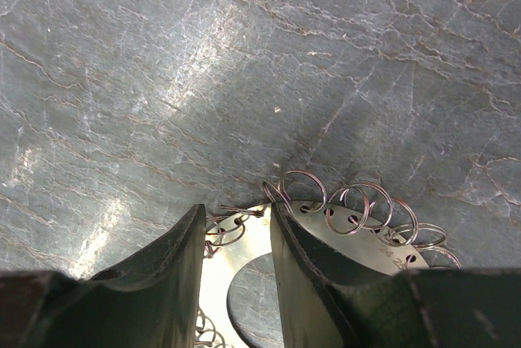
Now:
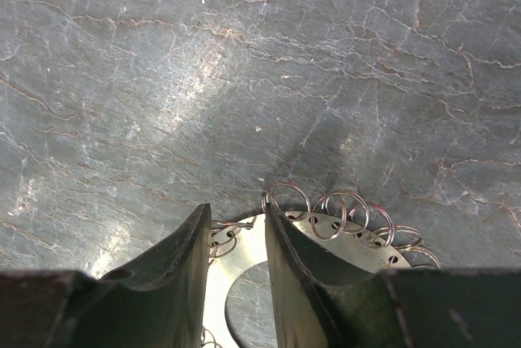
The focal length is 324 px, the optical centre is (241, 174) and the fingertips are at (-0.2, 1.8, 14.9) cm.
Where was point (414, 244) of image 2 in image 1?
[435, 244]
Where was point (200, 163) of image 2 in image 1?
[211, 143]
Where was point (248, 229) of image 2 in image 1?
[257, 217]
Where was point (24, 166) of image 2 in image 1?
[20, 135]
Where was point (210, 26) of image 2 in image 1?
out of view
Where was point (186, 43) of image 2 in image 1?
[204, 9]
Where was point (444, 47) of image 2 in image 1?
[497, 29]
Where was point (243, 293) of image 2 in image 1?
[248, 283]
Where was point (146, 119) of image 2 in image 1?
[154, 92]
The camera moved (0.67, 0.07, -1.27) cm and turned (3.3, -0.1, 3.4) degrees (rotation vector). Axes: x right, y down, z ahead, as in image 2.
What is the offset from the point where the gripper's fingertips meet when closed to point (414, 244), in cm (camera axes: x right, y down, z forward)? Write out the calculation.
Same point in image 1: (435, 244)
Lens distortion: small
Corrected for the turn = (435, 244) rotated by (-3.3, 0.1, -3.4) degrees = (443, 252)
Parallax in x = 443 - 414 = 29 px
Pixels from centre = 443 - 241 = 202 px
Depth = (focal length · move right - pixels from centre · move ahead) / parallax = (324 · 0.67 - 202 · (-1.27)) / 29 = (217.08 - (-256.54)) / 29 = 473.62 / 29 = 16.3 cm
Right of the camera = (x - centre x) · depth / focal length = (414 - 241) · 16.3 / 324 = 8.7 cm
Down from the camera = (y - centre y) · depth / focal length = (244 - 174) · 16.3 / 324 = 3.5 cm
Offset = (right, down, depth) - fingertips = (8.7, 3.5, 16.3) - (-0.2, 1.8, 14.9) = (8.9, 1.7, 1.4) cm
Between the fingers? no
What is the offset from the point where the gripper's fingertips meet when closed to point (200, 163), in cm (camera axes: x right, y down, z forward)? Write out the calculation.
Same point in image 1: (211, 143)
Lens distortion: small
Corrected for the turn = (211, 143) rotated by (-3.3, 0.1, -3.4) degrees = (210, 164)
Parallax in x = 210 - 200 = 10 px
Pixels from centre = 210 - 241 = -31 px
Depth = (focal length · move right - pixels from centre · move ahead) / parallax = (324 · 0.67 - (-31) · (-1.27)) / 10 = (217.08 - 39.37) / 10 = 177.71 / 10 = 17.8 cm
Right of the camera = (x - centre x) · depth / focal length = (200 - 241) · 17.8 / 324 = -2.3 cm
Down from the camera = (y - centre y) · depth / focal length = (163 - 174) · 17.8 / 324 = -0.6 cm
Offset = (right, down, depth) - fingertips = (-2.3, -0.6, 17.8) - (-0.2, 1.8, 14.9) = (-2.1, -2.4, 2.9) cm
Between the fingers? no
